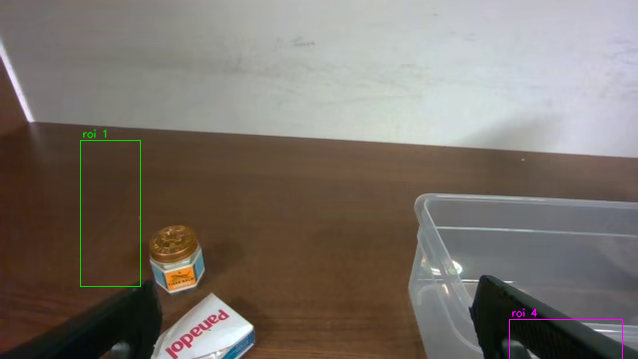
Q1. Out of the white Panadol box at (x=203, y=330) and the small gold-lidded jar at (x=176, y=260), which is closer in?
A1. the white Panadol box

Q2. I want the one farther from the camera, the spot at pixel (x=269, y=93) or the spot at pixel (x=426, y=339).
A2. the spot at pixel (x=269, y=93)

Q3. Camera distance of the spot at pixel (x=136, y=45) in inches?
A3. 21.7 in

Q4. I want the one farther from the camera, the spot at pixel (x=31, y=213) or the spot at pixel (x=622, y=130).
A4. the spot at pixel (x=622, y=130)

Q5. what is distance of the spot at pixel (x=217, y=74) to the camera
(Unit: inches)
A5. 22.6 in

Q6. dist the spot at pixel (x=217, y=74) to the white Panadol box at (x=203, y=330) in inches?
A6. 18.4 in

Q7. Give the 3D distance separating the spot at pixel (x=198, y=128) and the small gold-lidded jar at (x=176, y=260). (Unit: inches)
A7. 16.1 in

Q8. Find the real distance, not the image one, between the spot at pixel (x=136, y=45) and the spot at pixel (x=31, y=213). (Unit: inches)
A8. 12.8 in

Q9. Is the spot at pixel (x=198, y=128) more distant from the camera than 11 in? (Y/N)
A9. Y

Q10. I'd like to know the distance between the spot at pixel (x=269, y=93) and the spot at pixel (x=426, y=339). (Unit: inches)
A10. 18.6 in

